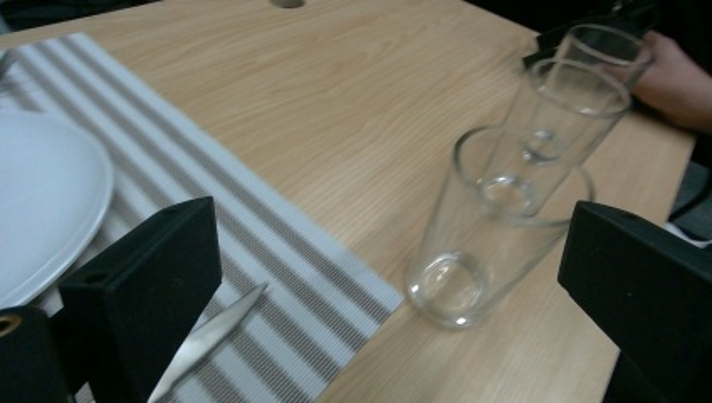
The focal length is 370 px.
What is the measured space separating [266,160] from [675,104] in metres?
0.43

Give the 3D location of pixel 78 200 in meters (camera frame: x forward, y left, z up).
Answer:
(0.247, 0.190, 0.001)

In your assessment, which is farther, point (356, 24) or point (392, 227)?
point (356, 24)

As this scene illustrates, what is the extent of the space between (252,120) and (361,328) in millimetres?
216

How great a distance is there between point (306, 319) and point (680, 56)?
47.0cm

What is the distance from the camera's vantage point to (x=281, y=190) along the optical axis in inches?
11.19

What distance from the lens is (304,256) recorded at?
248 mm

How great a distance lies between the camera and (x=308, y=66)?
0.41 meters

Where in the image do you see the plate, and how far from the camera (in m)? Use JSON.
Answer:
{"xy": [41, 202], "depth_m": 0.248}

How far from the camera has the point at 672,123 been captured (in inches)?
16.09

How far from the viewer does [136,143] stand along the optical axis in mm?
299

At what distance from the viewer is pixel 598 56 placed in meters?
0.26

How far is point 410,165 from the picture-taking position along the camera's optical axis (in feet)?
1.05

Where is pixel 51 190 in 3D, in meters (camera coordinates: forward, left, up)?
(0.254, 0.215, 0.008)

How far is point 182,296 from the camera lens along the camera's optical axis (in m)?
0.07

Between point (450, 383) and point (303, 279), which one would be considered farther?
point (303, 279)

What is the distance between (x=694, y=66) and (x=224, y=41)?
51.7 cm

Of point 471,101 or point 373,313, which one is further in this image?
point 471,101
